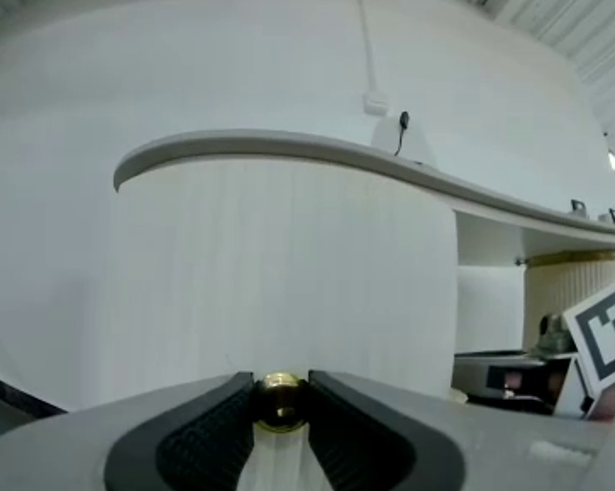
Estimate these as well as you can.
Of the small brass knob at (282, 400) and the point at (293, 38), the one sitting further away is the point at (293, 38).
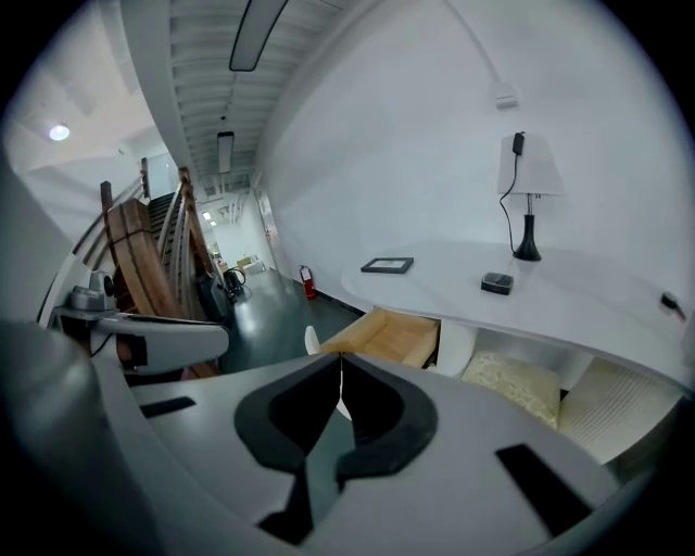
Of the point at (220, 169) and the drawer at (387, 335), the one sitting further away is the point at (220, 169).
